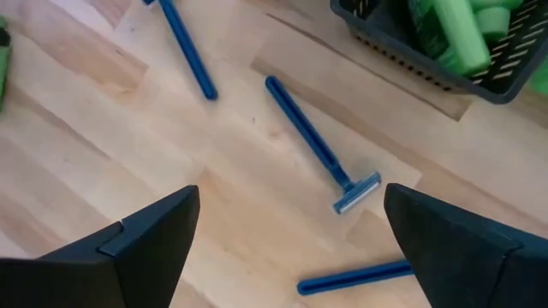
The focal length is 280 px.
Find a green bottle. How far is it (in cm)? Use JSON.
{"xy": [451, 39], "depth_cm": 16.6}
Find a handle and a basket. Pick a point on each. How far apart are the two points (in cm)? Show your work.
Handle: pixel (275, 85), depth: about 21.5 cm
Basket: pixel (378, 18), depth: about 20.7 cm
Offset in the image plane: about 9.1 cm
Depth offset = 21.5 - 20.7 = 0.8 cm
Distance = sqrt(offset in the image plane^2 + depth offset^2) = sqrt(9.1^2 + 0.8^2) = 9.1 cm
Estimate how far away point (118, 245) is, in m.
0.06
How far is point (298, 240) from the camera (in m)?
0.21
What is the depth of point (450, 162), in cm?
19.7
